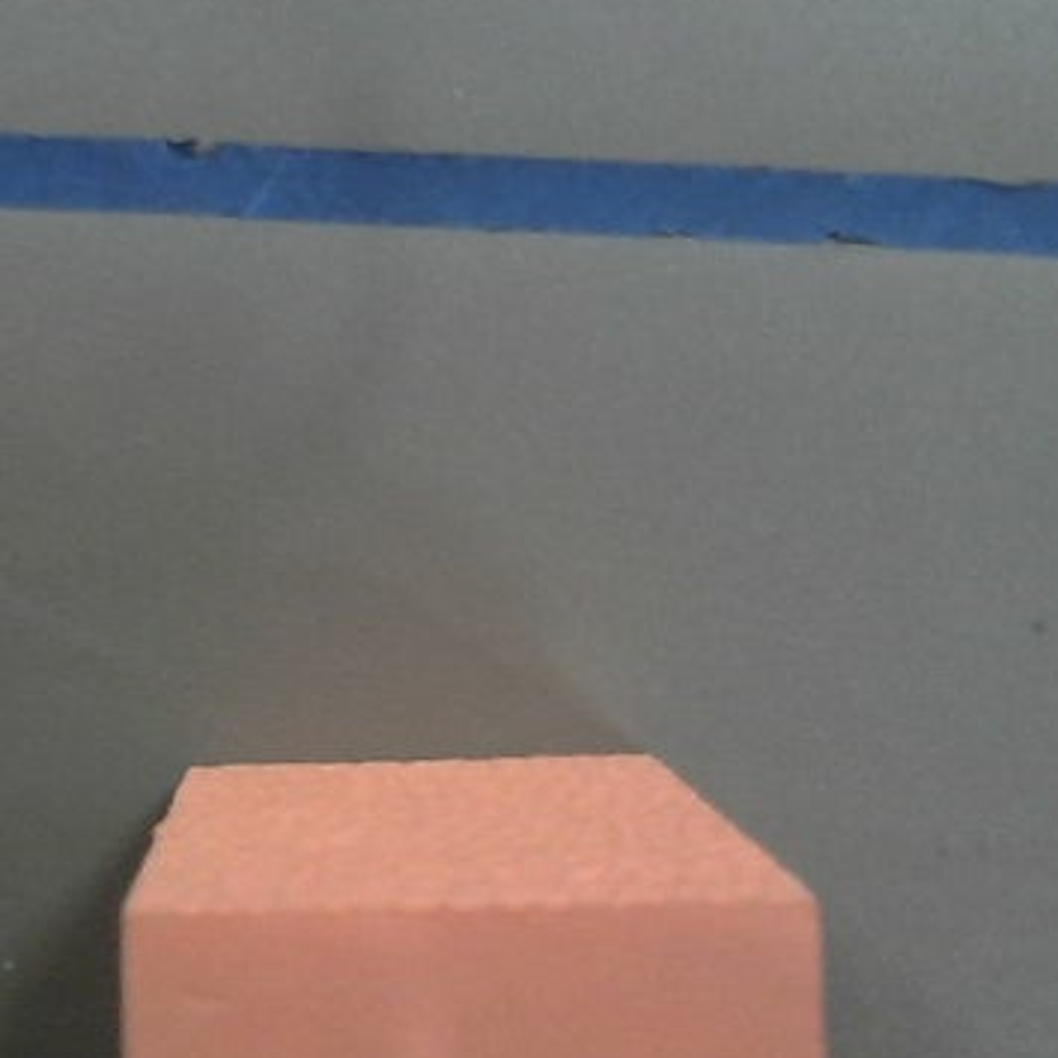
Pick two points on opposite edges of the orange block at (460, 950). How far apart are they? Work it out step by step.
Physical size ≈ 5.9 cm
Edges: (120, 950), (821, 950)
Size in the image = 821 − 120 = 701 px
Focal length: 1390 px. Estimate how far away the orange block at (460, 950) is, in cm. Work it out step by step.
Depth = focal length × physical size ÷ size in the image = 1390 × 5.9 ÷ 701 = 11.7 cm
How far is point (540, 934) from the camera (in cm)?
11.6
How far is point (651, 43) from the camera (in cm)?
18.4
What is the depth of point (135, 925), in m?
0.12
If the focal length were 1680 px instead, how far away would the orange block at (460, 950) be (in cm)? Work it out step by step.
Depth = focal length × physical size ÷ size in the image = 1680 × 5.9 ÷ 701 = 14.1 cm
